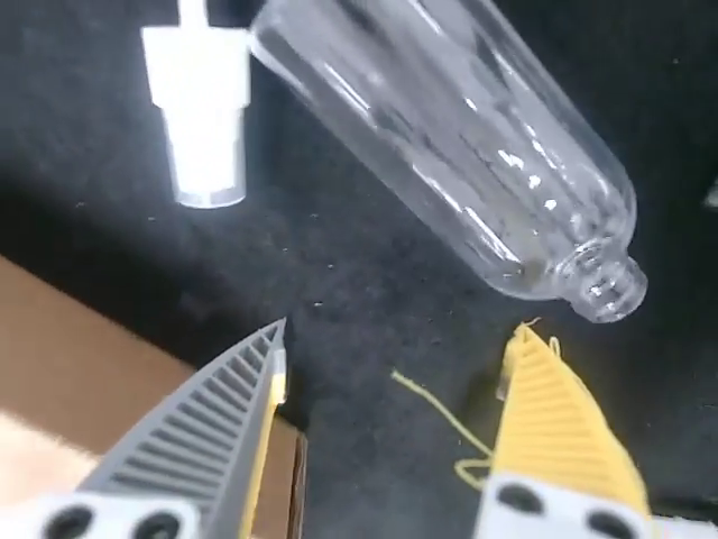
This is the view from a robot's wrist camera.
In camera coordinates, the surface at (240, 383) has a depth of 4.2 in.
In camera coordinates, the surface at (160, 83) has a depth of 4.9 in.
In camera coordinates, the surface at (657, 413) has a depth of 7.1 in.
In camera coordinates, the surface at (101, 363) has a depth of 6.0 in.
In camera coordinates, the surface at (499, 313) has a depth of 6.6 in.
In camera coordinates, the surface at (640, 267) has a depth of 6.3 in.
